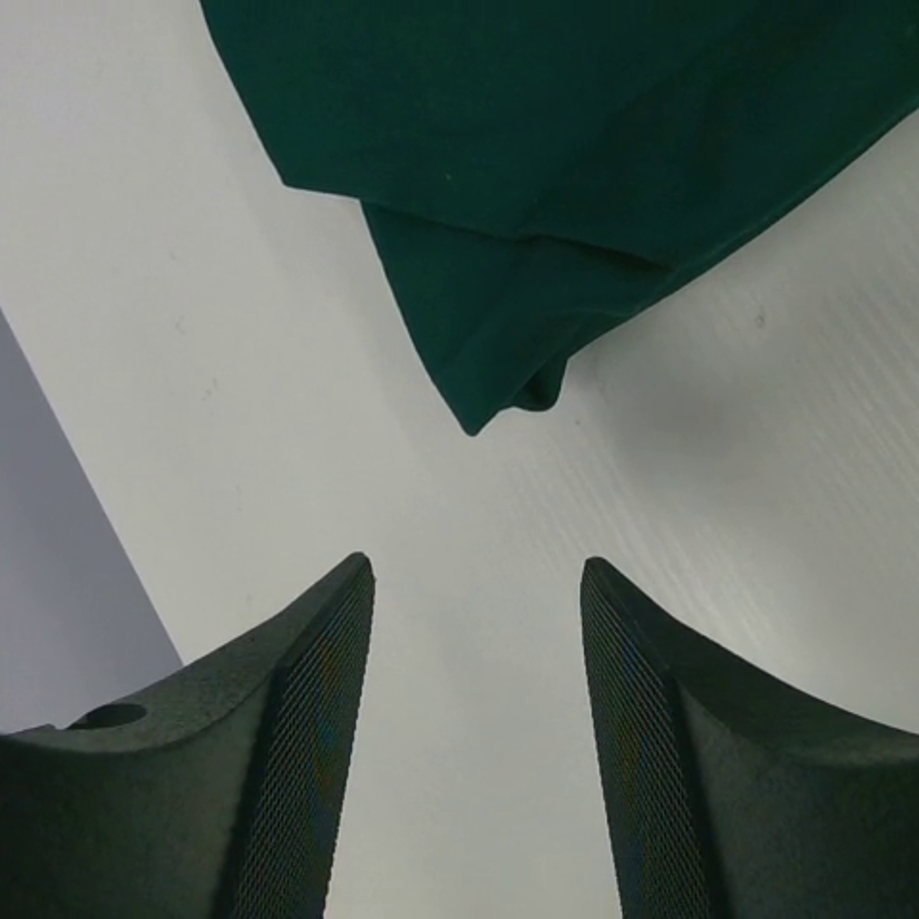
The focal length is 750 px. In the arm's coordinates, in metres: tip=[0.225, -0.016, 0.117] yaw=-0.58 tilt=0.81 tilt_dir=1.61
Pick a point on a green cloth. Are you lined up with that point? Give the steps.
Green cloth: pixel (552, 161)
Where the gripper would land if lowered straight down: (651, 464)
Gap right in the image ≈ -0.010 m
Gap up in the image ≈ 0.083 m
Image right, in the arm's axes = (cos(yaw), sin(yaw)) = (cos(-0.58), sin(-0.58)) = (0.836, -0.548)
Image up, in the arm's axes = (-sin(yaw), cos(yaw)) = (0.548, 0.836)
Move = gap right × image right + gap up × image up = -0.010 × (0.836, -0.548) + 0.083 × (0.548, 0.836) = (0.037, 0.075) m
New position = tip + move = (0.225, -0.016) + (0.037, 0.075) = (0.262, 0.059) m
Distance to move = √(0.037² + 0.075²) = 0.084 m
Lined up (within 0.02 m)? 0.084 ≥ 0.02, so no
